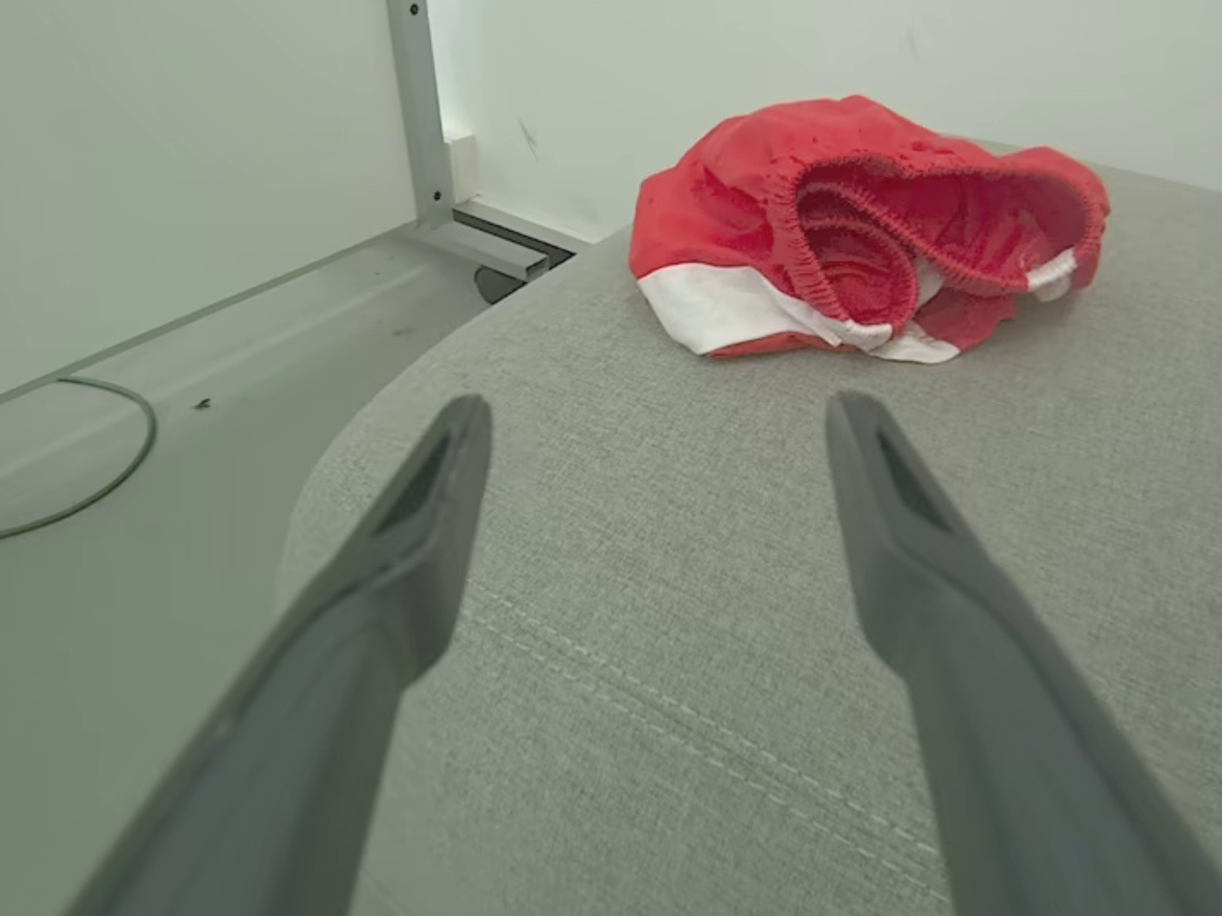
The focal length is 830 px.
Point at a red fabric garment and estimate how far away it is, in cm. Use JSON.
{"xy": [834, 229], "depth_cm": 32.0}
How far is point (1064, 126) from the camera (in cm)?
69.1
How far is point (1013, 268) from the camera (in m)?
0.31
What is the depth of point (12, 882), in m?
0.47
